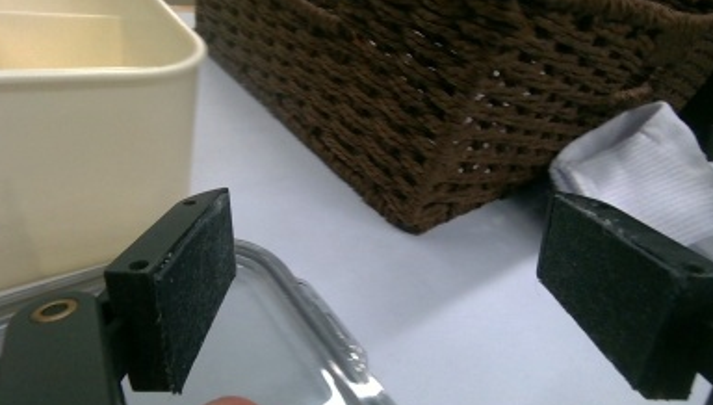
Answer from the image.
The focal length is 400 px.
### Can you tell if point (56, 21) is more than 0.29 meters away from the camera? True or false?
false

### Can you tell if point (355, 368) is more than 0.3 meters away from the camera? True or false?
false

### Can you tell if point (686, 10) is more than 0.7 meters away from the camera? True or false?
false

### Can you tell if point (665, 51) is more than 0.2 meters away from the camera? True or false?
true

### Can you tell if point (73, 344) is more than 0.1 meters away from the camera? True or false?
false

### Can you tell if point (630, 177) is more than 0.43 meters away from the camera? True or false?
false

